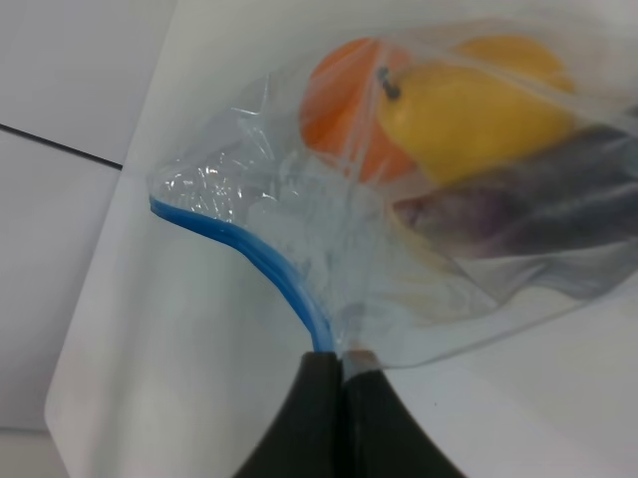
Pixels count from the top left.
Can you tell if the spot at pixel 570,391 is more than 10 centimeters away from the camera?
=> yes
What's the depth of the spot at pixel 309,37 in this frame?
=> 38.0 centimeters
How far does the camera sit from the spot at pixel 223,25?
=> 47.6 centimeters
